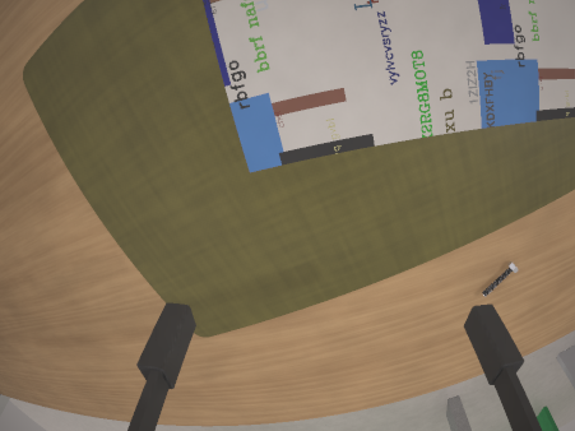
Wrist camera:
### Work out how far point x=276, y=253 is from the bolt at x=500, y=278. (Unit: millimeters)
Approx. 154 mm.

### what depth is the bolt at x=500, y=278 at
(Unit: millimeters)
Approx. 174 mm.

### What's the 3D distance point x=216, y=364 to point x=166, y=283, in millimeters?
Approx. 91 mm.

